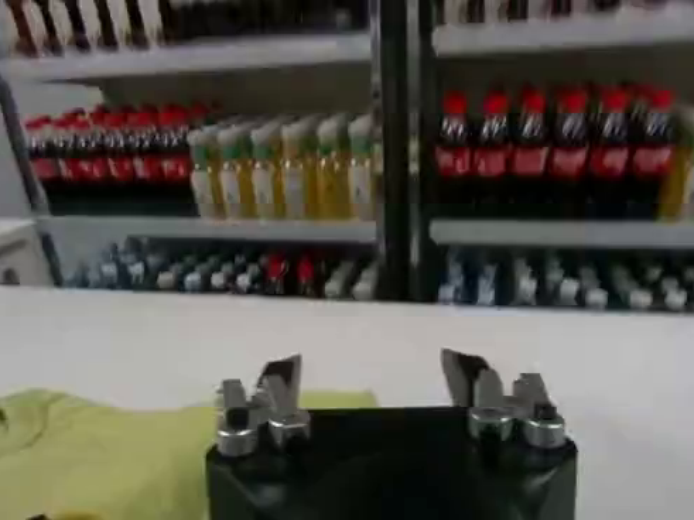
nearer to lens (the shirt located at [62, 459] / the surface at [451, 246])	shirt located at [62, 459]
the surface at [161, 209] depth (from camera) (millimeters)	1120
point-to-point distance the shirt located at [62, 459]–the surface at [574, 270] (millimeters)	1022
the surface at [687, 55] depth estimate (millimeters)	1007
